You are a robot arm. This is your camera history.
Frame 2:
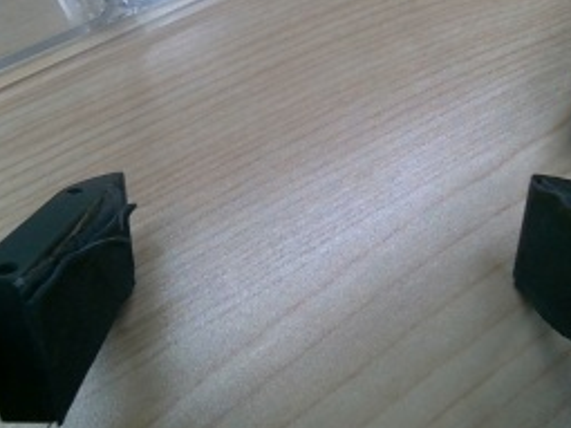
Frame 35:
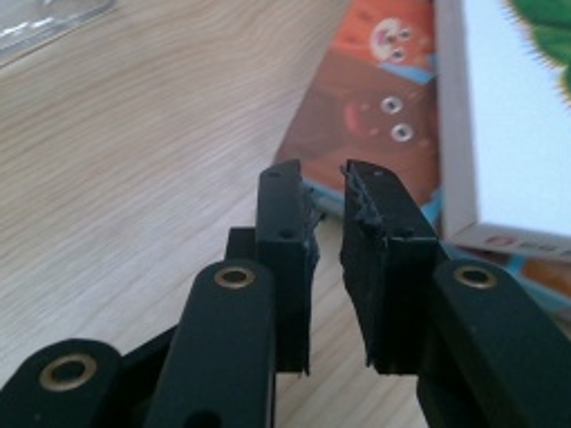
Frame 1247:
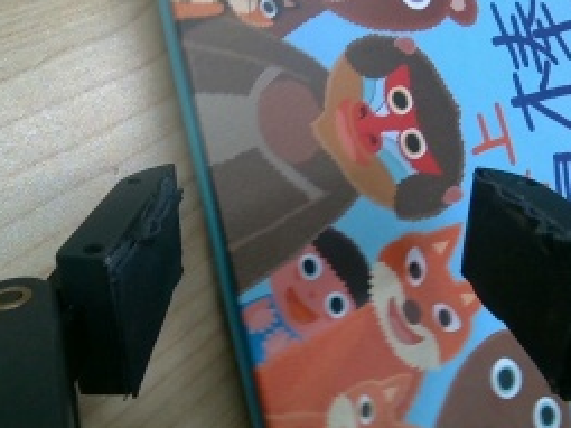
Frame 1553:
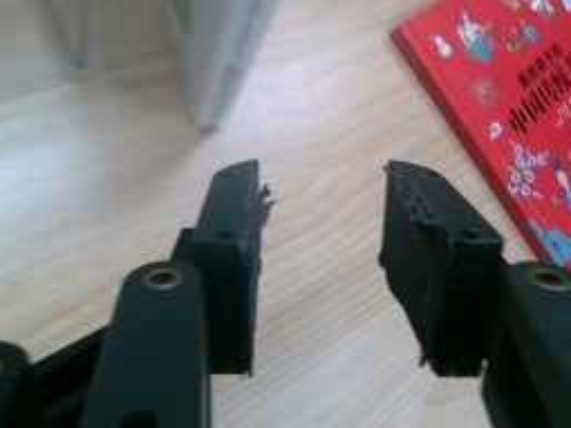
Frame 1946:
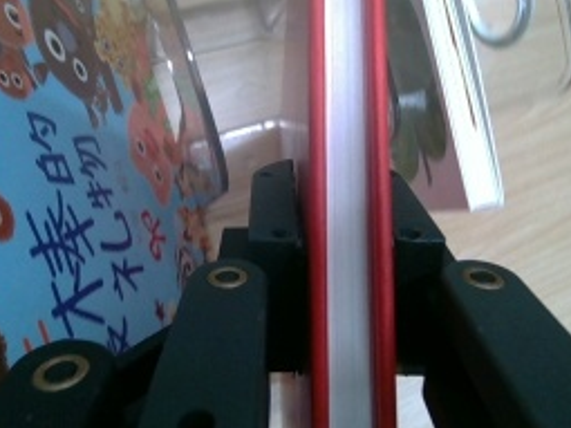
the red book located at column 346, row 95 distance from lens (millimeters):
84
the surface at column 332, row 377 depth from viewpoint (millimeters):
76
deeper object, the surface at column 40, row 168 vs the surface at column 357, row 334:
surface at column 40, row 168
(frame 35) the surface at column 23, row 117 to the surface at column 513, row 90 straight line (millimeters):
144
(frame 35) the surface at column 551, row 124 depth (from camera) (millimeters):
130
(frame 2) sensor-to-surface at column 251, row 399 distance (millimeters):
92
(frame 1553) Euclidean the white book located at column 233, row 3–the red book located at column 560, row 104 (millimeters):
285
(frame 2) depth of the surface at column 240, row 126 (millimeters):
116
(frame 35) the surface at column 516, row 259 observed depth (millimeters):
136
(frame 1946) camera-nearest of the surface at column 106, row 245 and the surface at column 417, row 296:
surface at column 417, row 296
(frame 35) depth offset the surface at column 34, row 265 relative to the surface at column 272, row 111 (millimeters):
-33
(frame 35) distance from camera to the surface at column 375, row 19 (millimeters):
160
